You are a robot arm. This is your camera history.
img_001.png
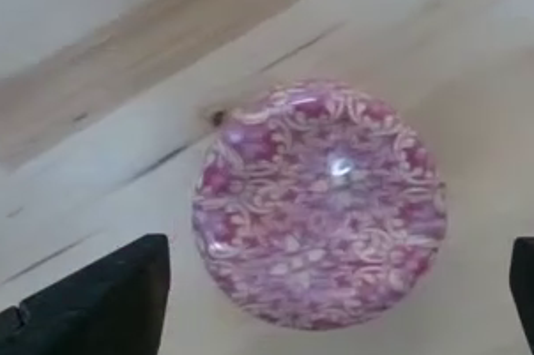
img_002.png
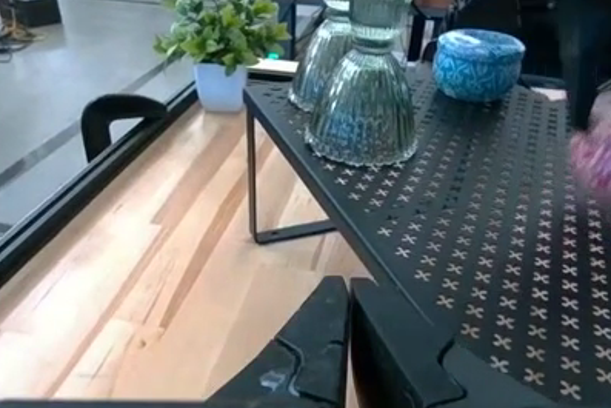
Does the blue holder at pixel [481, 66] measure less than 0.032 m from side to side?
No
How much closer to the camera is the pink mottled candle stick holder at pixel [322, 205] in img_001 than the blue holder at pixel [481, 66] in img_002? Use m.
0.210
